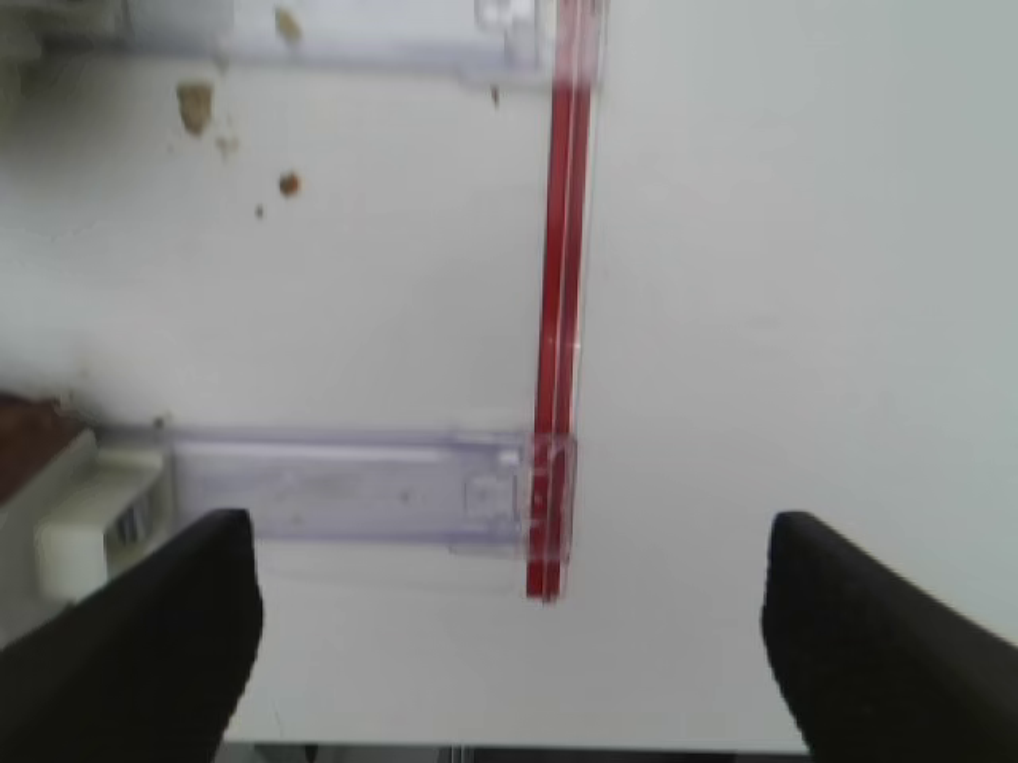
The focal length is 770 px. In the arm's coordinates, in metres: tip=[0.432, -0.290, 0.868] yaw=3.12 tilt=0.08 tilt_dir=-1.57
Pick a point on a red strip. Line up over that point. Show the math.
Red strip: at (557, 318)
Going straight down, the gripper lands at: (511, 364)
Error right in the picture ~ 0.013 m
Error up in the picture ~ 0.013 m
Picture right, in the arm's axes = (cos(yaw), sin(yaw)) = (cos(3.12), sin(3.12)) = (-1.000, 0.022)
Picture up, in the arm's axes = (-sin(yaw), cos(yaw)) = (-0.022, -1.000)
Move = error right * picture right + error up * picture up = 0.013 * (-1.000, 0.022) + 0.013 * (-0.022, -1.000) = (-0.013, -0.013) m
Goal = tip + move = (0.432, -0.290) + (-0.013, -0.013) = (0.419, -0.303) m
Length of the move = sqrt((-0.013)**2 + (-0.013)**2) = 0.018 m
Lined up before moving (within 0.02 m)? 0.018 < 0.02, so yes
